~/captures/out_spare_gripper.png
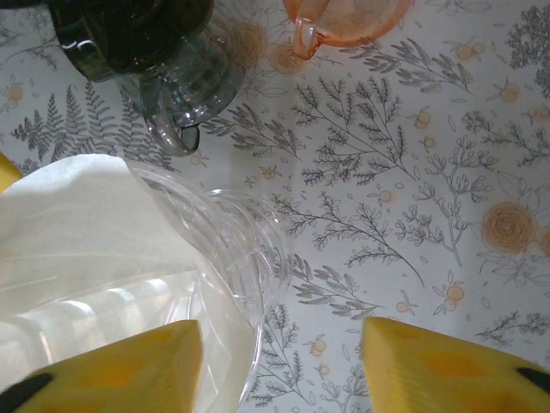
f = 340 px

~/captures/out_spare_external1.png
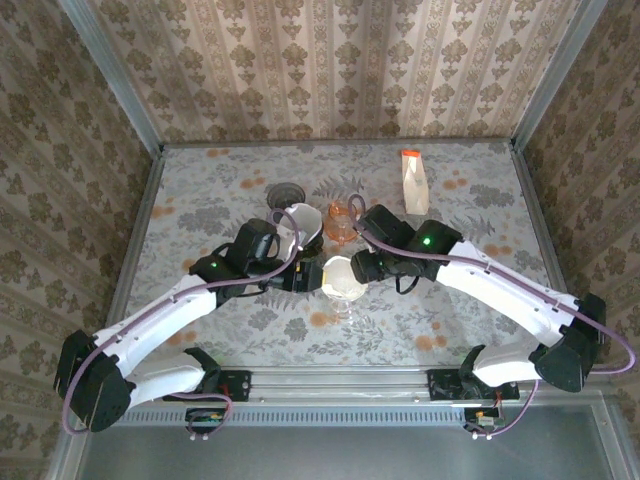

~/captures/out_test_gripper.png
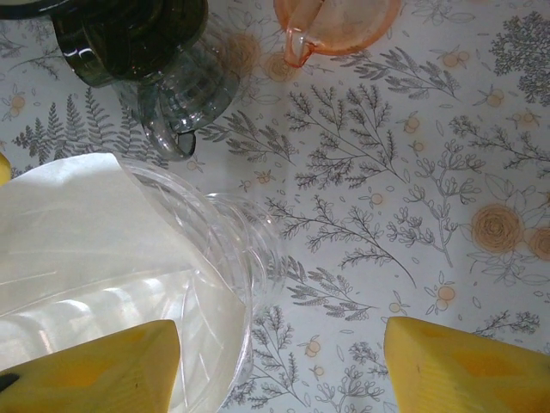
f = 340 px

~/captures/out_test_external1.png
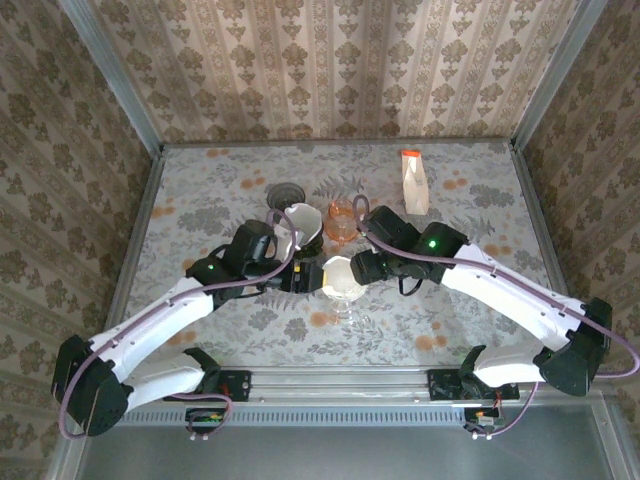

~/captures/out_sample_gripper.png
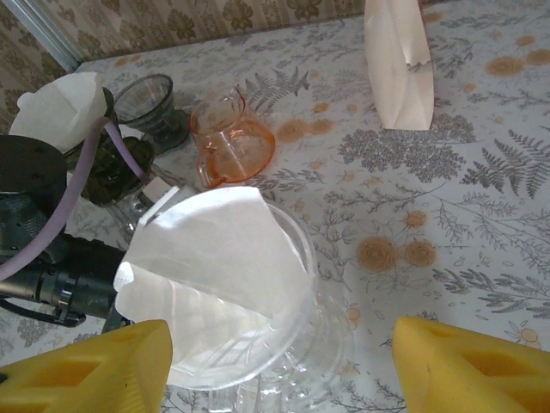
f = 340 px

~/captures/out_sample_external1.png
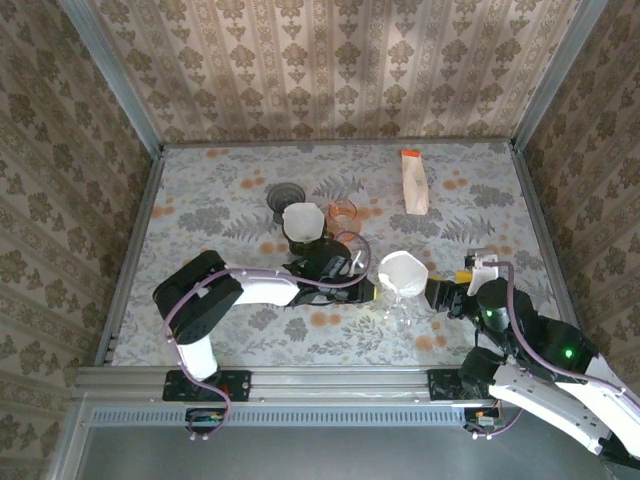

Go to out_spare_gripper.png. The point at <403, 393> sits 2.6 in from the camera.
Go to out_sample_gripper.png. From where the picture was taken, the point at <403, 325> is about 3.4 in away.
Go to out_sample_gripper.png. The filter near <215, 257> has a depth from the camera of 6.3 in.
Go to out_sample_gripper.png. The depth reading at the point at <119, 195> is 14.0 in.
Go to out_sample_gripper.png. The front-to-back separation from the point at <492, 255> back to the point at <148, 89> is 8.6 in.
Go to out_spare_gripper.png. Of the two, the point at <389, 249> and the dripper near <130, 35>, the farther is the point at <389, 249>.
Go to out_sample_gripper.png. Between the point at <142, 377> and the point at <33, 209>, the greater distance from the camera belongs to the point at <33, 209>.
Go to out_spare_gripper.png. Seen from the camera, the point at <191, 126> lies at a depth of 10.4 in.
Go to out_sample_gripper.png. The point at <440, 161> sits 14.8 in from the camera.
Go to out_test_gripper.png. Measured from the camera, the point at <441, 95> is 10.8 in away.
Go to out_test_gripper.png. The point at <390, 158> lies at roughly 10.9 in from the camera.
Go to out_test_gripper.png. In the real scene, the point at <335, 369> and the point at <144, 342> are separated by 9.4 in, point to point.
